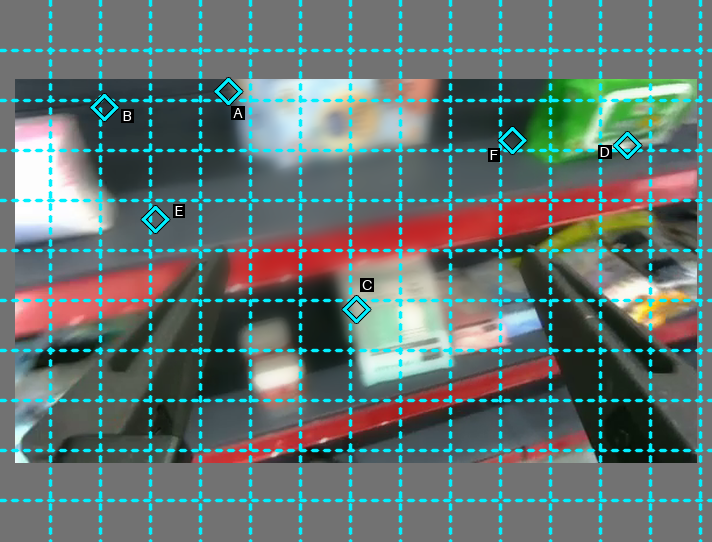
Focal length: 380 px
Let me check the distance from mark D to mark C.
About 476mm
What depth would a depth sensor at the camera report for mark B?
About 547mm
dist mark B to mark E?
About 252mm
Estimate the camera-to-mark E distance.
About 434mm
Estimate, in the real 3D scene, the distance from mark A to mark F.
About 425mm
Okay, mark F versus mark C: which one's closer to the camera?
Mark F
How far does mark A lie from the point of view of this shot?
About 582mm
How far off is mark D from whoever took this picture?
About 491mm
